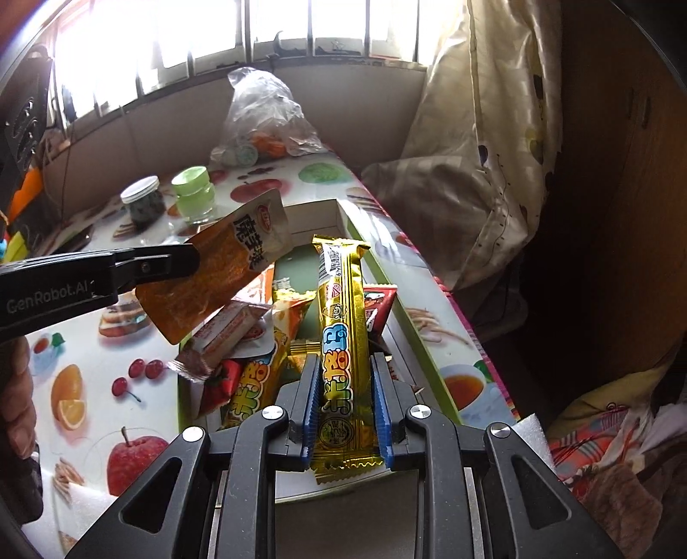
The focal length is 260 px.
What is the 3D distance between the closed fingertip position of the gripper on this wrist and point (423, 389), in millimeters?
55

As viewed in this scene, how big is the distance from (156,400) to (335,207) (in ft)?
0.810

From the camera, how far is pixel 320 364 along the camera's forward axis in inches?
4.39

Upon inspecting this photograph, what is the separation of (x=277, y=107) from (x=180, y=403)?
454mm

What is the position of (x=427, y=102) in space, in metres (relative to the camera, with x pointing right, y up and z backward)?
(0.208, 0.467, -0.504)

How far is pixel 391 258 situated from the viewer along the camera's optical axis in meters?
0.252

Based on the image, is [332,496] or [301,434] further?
[332,496]

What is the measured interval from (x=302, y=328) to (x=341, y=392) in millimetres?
101

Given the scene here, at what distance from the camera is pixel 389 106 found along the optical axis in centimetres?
54.4

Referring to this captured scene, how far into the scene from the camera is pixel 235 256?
16.2 cm

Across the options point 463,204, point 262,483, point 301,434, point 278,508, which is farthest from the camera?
point 463,204

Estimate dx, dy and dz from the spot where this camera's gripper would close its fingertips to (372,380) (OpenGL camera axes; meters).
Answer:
(0.011, 0.001, 0.026)

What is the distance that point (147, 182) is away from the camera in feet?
0.999

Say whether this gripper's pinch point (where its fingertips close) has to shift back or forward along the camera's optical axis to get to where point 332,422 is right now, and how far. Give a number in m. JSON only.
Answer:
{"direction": "back", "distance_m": 0.032}

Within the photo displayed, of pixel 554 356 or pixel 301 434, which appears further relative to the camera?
pixel 554 356

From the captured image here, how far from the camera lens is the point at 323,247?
0.147 meters

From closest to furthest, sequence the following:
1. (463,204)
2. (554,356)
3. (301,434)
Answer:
(301,434), (463,204), (554,356)

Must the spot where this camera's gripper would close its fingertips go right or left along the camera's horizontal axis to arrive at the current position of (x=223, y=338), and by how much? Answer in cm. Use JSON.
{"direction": "left", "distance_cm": 7.5}

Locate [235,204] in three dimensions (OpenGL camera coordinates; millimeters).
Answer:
(-154, 127, -342)

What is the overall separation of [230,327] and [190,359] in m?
0.033

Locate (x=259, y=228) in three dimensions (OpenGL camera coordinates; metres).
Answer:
(-0.057, 0.045, -0.172)

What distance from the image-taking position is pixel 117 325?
19.4cm

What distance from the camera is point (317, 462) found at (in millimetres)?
92

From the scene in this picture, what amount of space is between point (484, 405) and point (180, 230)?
38.7 cm

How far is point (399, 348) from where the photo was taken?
0.581ft

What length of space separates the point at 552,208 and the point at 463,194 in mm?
250

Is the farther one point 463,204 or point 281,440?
point 463,204
